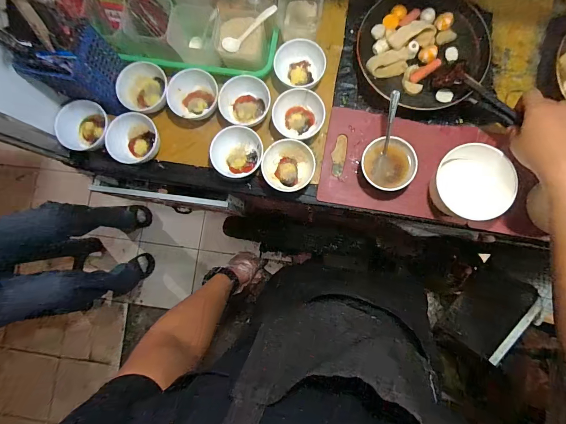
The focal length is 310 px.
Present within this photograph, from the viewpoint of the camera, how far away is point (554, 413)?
648mm

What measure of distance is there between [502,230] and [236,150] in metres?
0.501

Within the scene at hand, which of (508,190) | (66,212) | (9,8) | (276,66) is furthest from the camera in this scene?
(66,212)

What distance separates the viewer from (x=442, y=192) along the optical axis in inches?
19.64

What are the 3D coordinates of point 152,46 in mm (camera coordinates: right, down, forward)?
(-261, -336, 650)

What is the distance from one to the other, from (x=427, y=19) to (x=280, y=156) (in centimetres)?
38.0

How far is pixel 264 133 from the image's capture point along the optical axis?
602 millimetres

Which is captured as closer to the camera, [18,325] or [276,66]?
[276,66]

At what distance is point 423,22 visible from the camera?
0.568 metres

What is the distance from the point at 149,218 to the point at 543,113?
1.570 m

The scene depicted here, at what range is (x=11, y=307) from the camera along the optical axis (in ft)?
3.830

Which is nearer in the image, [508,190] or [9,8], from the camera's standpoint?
[9,8]

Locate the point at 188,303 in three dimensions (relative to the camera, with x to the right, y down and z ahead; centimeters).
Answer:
(-16.4, 16.0, 56.0)

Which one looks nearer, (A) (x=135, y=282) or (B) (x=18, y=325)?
(B) (x=18, y=325)

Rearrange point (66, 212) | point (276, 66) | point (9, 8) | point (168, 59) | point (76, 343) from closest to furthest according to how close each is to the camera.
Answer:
point (9, 8) < point (276, 66) < point (168, 59) < point (66, 212) < point (76, 343)

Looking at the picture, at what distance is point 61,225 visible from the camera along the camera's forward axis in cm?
130.0

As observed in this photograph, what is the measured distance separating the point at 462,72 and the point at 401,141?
161 mm

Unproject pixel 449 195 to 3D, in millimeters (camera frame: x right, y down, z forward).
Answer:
(276, -28, 496)

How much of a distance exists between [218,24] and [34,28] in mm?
263

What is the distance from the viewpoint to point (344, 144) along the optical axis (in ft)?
1.921

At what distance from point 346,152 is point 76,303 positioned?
4.455ft

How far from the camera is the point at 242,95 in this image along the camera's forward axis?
608 mm

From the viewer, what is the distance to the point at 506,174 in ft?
1.591
